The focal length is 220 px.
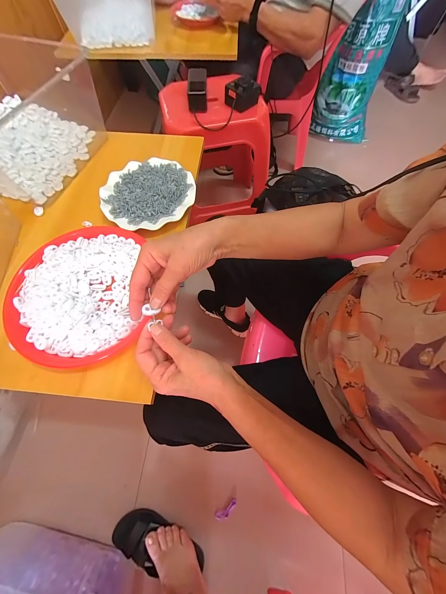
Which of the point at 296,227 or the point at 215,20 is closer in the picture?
the point at 296,227

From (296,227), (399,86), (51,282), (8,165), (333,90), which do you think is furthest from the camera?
(399,86)

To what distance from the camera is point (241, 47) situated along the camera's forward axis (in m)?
0.75

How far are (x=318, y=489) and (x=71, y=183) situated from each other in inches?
25.87

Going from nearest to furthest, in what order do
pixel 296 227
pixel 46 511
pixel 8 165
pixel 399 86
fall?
1. pixel 296 227
2. pixel 8 165
3. pixel 46 511
4. pixel 399 86

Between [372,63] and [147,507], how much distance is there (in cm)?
189.1

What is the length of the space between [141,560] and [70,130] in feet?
3.49

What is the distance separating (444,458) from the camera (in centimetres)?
16.7

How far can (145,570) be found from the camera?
1.813ft

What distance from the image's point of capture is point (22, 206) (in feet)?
1.46

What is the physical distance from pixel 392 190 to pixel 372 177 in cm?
264.8

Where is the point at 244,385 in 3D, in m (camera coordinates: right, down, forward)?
(0.026, 0.105, 0.261)

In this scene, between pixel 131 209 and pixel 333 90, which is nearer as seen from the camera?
pixel 131 209

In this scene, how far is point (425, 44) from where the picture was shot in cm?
162.0

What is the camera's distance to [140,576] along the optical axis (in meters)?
0.55

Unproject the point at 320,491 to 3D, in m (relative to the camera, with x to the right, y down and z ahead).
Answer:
(0.099, 0.197, 0.223)

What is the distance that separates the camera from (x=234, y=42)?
0.75 metres

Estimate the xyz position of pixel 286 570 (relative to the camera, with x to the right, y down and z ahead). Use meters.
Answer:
(0.173, 0.747, 0.603)

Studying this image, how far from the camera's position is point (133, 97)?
146.9 centimetres

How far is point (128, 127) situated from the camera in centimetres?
163.9

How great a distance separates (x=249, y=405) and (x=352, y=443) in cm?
20.2

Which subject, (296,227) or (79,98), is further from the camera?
(79,98)

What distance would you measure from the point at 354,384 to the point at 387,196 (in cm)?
23.5
